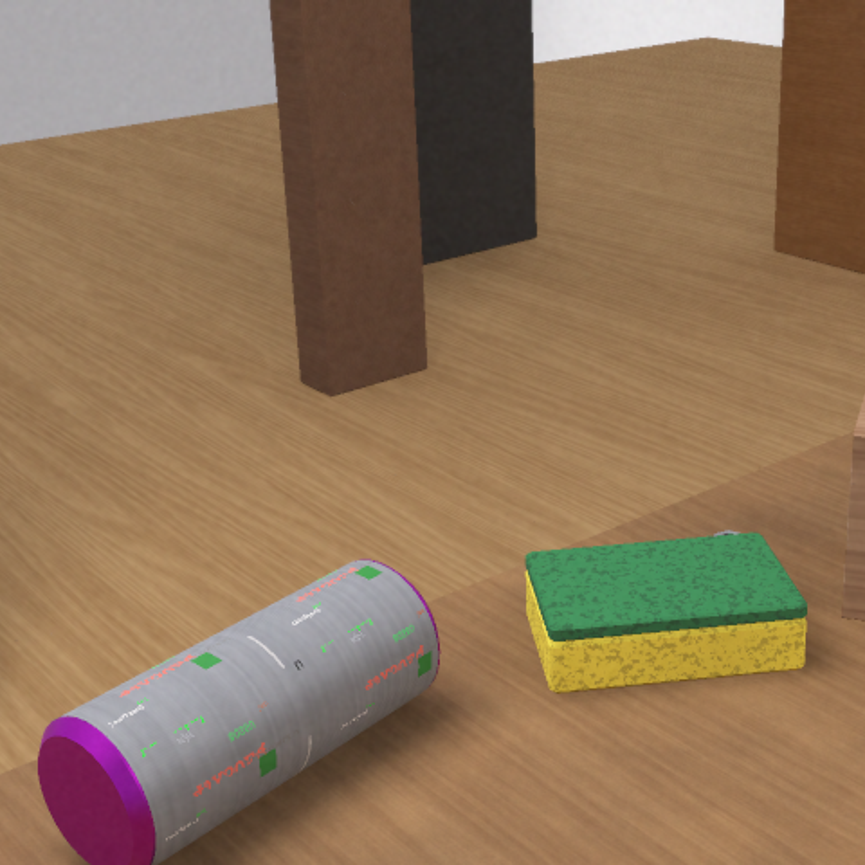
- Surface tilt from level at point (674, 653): 90 deg
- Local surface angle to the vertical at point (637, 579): 90 deg
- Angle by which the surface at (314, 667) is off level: 50 deg
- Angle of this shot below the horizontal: 22 deg
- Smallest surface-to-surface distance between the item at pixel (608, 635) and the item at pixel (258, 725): 1.6 in
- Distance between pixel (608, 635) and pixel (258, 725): 5.3 in
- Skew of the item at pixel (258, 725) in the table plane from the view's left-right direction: 48 deg
